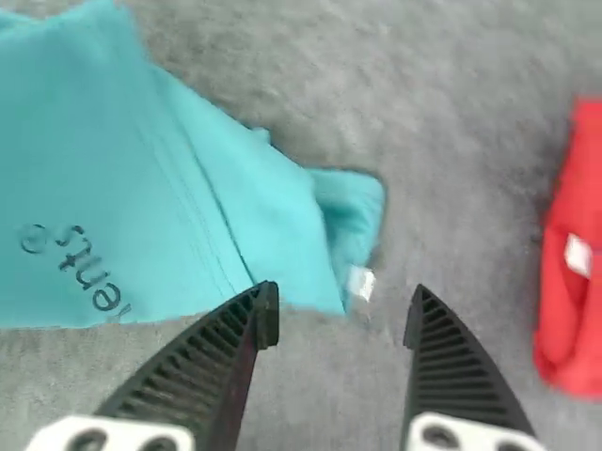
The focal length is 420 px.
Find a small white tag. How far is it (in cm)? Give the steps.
Location: (578, 251)
Edge pixels: (578, 237), (578, 272)
Size in pixels = 272 - 237 = 35 px
Physical size: about 2.0 cm
Depth = focal length * physical size / size in pixels = 420 * 2.0 / 35 = 24.0 cm
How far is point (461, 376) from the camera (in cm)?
9.2
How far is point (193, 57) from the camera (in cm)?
22.7
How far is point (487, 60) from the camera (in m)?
0.238
